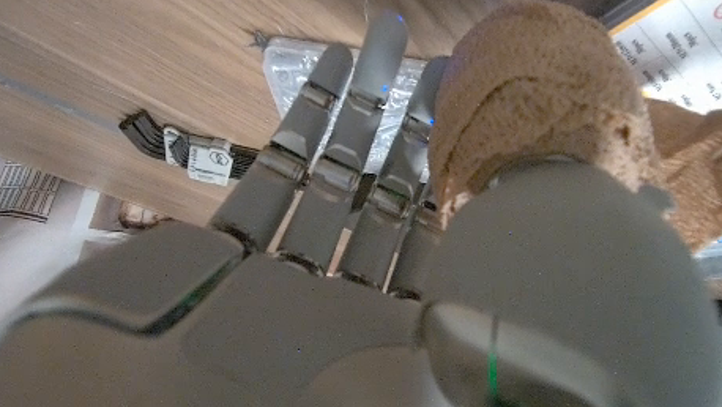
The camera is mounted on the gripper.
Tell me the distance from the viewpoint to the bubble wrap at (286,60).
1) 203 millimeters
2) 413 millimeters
1) 203 millimeters

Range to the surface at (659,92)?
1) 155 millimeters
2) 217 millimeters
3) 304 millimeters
1) 155 millimeters

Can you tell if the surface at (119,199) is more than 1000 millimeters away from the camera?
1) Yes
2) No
2) No

